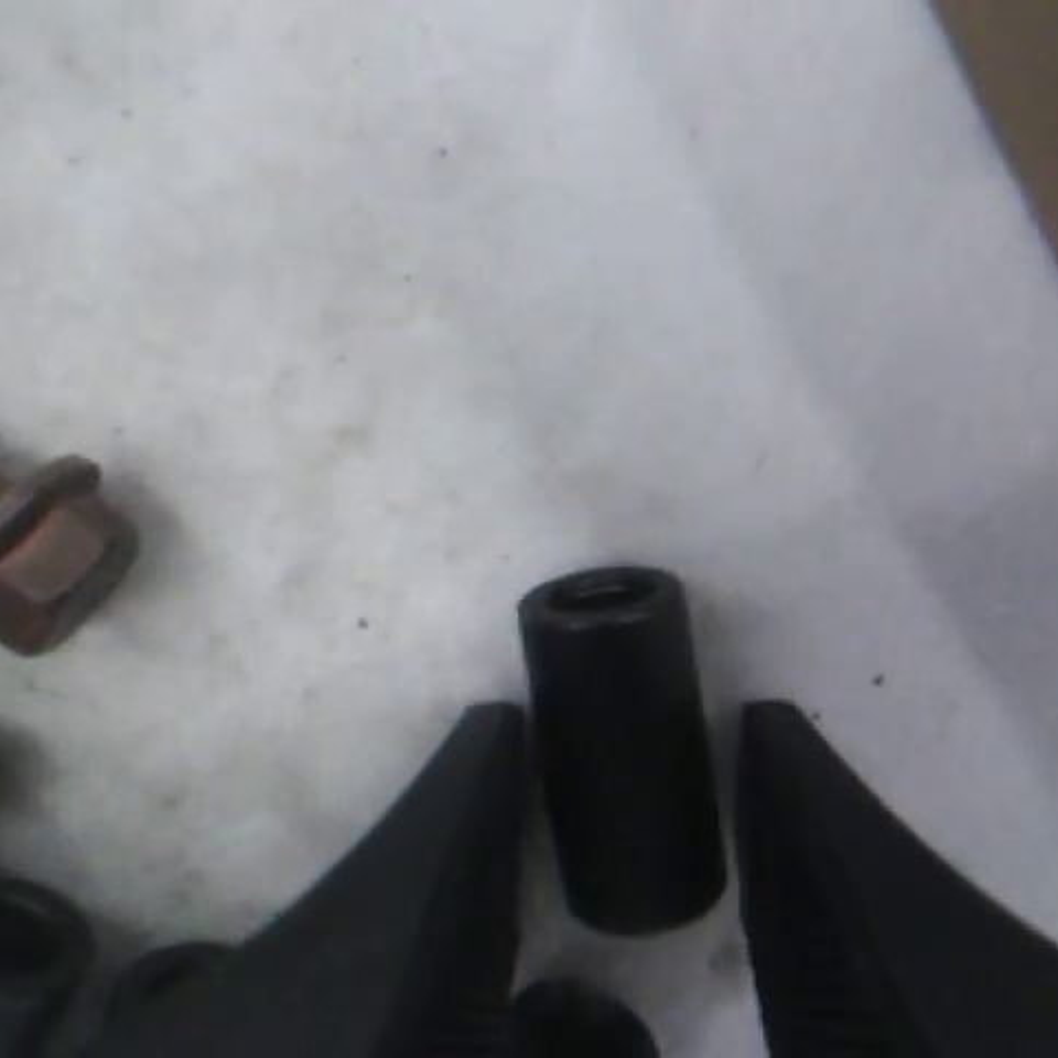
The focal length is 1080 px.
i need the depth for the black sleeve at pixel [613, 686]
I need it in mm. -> 105mm
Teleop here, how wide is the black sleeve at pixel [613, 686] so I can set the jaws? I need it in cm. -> 1.8cm
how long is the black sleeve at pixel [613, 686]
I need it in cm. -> 3.7cm
